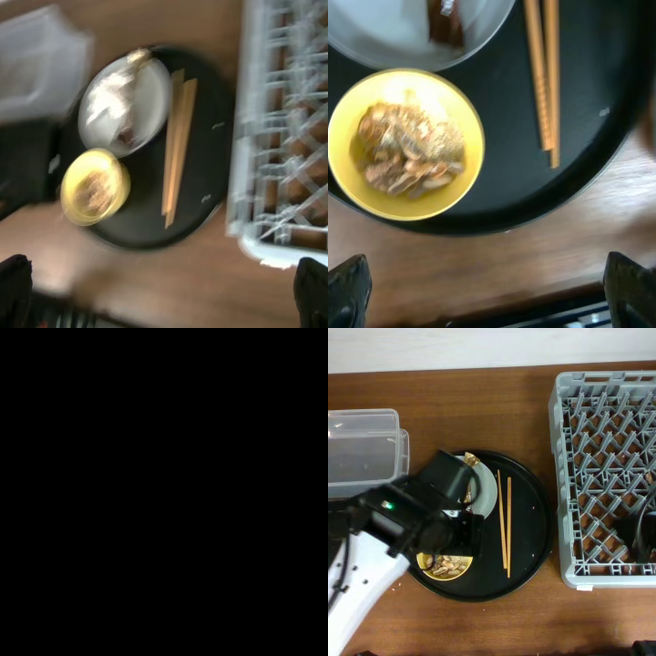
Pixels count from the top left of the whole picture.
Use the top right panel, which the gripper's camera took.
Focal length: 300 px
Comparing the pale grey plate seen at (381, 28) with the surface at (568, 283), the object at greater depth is the surface at (568, 283).
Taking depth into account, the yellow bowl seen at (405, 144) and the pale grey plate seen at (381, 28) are 0.102 metres apart.
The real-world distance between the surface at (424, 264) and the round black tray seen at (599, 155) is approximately 0.218 metres.
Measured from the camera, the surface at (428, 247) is 0.313 metres away.
